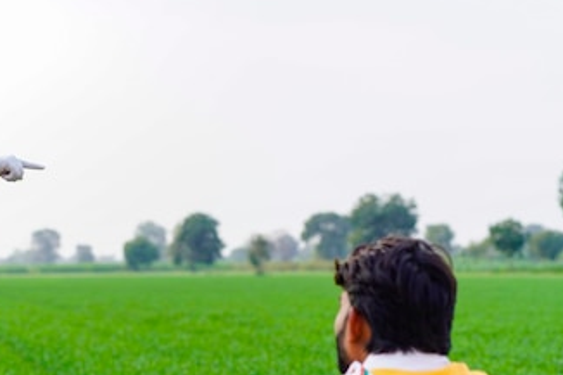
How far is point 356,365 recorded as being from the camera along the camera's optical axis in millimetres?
2489

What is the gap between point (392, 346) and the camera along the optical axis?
251cm

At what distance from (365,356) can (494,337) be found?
764 inches

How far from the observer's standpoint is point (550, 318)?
26.9m

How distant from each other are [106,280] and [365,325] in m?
71.9

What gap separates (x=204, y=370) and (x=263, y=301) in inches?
849

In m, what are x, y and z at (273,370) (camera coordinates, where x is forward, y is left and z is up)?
(14.61, 0.13, -2.81)

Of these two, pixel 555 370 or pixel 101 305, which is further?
pixel 101 305

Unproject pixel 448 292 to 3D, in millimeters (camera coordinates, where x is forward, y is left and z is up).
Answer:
(2552, -436, -278)

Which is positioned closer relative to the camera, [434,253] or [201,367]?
[434,253]

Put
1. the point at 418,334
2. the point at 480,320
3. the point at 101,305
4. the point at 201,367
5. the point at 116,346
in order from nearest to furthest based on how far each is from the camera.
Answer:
the point at 418,334 → the point at 201,367 → the point at 116,346 → the point at 480,320 → the point at 101,305

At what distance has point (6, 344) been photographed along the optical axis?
19370 millimetres

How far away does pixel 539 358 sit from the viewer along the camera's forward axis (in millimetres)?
17109

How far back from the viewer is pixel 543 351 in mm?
18232

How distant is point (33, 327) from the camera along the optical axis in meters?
23.0

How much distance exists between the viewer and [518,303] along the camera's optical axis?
3449cm

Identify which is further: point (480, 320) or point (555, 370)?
point (480, 320)

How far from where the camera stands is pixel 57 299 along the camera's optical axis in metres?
38.3

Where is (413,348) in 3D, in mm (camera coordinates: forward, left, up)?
(2507, -340, -417)

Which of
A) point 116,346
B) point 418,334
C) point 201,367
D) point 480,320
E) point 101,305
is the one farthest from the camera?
point 101,305

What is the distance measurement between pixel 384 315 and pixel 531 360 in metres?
15.3

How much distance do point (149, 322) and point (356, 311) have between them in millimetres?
23245

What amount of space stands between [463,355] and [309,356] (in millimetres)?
3101
